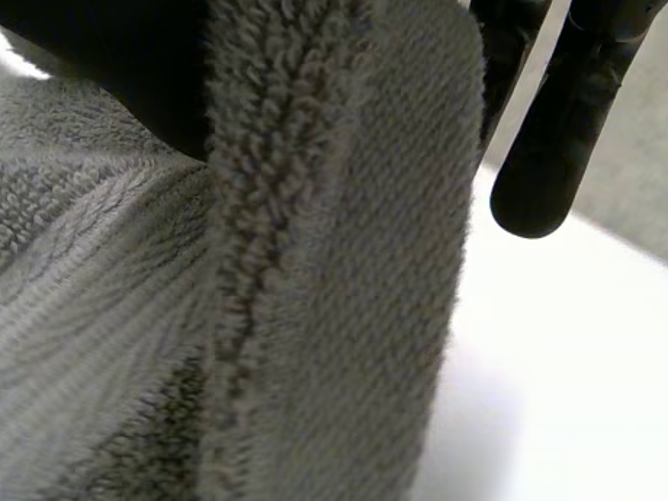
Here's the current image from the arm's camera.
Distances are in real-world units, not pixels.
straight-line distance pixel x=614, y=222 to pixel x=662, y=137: 9.0 cm
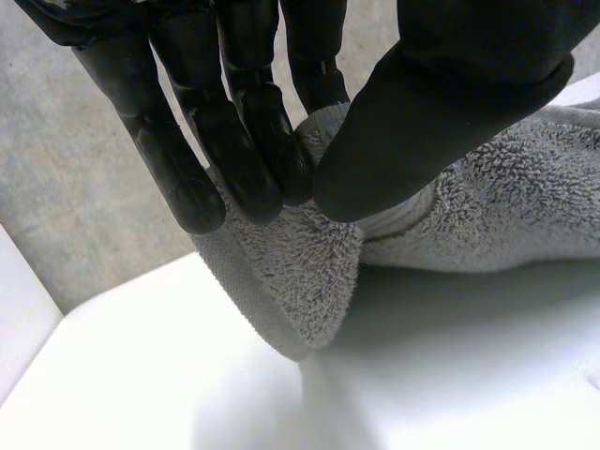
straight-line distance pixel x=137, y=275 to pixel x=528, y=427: 57.4 cm
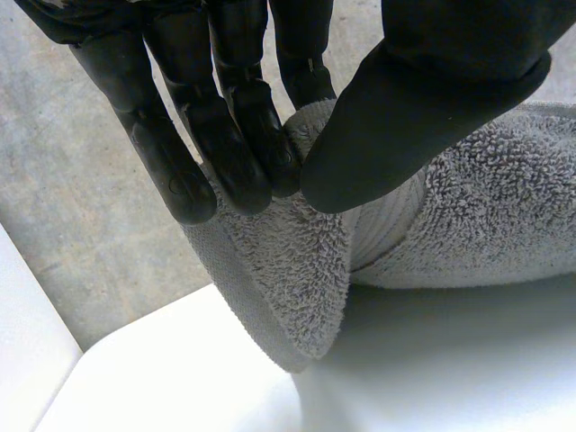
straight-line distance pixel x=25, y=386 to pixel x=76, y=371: 8.2 cm
